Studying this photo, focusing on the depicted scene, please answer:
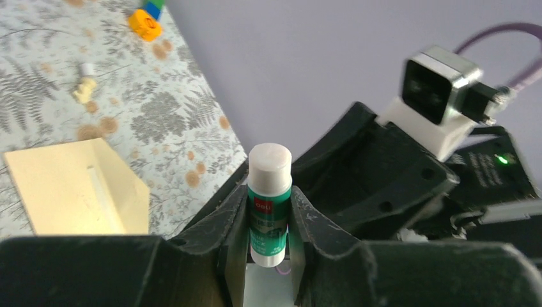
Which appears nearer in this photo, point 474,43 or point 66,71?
point 66,71

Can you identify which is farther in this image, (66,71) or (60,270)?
(66,71)

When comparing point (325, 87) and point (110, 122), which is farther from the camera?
point (325, 87)

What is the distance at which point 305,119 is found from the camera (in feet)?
2.467

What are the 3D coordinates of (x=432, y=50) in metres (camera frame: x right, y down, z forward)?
(0.111, -0.073, 0.188)

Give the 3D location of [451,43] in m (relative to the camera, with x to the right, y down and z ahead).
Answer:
(0.372, -0.235, 0.565)

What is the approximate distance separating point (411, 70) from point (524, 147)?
620 millimetres

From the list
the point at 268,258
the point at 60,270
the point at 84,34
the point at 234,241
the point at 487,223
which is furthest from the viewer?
the point at 487,223

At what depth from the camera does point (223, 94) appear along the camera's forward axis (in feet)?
2.584

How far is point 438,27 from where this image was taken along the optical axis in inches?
22.00

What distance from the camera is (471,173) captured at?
224 mm

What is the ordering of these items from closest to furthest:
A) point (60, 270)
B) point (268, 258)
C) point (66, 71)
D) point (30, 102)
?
1. point (60, 270)
2. point (268, 258)
3. point (30, 102)
4. point (66, 71)

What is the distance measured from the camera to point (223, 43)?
2.390 ft

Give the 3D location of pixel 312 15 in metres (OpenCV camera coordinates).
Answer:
(0.093, -0.324, 0.627)

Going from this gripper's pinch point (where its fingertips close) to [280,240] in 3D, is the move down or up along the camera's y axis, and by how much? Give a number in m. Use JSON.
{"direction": "down", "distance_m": 0.024}

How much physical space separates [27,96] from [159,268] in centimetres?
50.0

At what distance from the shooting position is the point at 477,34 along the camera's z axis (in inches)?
21.36

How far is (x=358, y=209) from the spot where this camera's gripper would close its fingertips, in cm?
6.6

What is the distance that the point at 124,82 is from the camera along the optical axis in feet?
1.755

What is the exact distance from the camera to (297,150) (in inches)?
31.74

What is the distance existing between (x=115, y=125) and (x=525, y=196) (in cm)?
56.4

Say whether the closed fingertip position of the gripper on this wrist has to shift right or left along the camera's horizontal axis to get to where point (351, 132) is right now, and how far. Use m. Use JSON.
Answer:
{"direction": "right", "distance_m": 0.062}

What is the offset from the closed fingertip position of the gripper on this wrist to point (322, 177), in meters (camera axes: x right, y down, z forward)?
(0.043, -0.002, 0.075)

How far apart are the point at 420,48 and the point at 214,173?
547 mm

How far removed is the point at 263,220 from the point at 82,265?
0.096m

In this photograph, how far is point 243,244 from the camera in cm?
10.7

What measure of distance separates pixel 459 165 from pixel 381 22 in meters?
0.472
